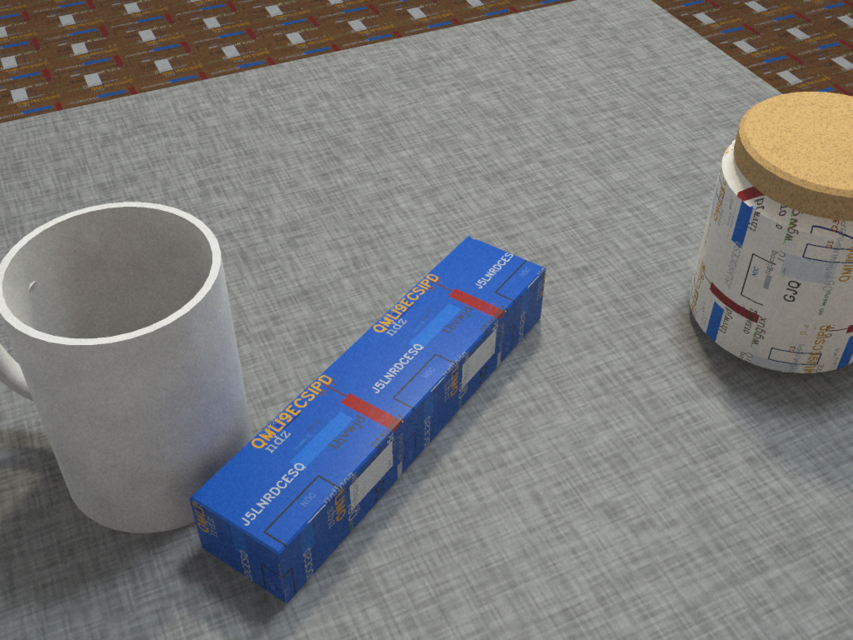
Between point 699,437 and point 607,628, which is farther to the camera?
point 699,437

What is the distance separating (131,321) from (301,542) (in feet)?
0.415

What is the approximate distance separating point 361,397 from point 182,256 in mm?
91

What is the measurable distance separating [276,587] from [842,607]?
21.3 cm

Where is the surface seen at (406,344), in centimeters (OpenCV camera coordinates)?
(-0.9, 1.1, 42.9)

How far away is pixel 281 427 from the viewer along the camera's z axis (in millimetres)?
394

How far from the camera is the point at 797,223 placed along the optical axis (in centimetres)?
40.7

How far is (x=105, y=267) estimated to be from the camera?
1.305 feet

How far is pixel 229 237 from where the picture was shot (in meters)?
0.537

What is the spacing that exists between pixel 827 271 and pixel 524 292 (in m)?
0.130

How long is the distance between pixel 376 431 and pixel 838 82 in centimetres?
210.1

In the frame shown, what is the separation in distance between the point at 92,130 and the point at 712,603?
454 millimetres

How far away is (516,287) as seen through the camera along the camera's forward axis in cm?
45.7

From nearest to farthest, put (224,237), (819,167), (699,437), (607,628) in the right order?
1. (607,628)
2. (819,167)
3. (699,437)
4. (224,237)

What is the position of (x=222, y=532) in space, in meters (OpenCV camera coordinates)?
(-0.076, 0.079, 0.370)

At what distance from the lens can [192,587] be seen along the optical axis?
14.94 inches

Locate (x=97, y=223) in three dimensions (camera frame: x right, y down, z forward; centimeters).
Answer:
(-12.7, -3.7, 38.3)

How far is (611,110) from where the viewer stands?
63.4 cm

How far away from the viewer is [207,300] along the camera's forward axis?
0.347 m

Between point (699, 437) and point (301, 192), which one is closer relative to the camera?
point (699, 437)

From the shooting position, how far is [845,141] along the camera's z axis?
41.9cm

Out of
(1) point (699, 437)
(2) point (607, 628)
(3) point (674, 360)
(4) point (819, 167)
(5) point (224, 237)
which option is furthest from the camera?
(5) point (224, 237)
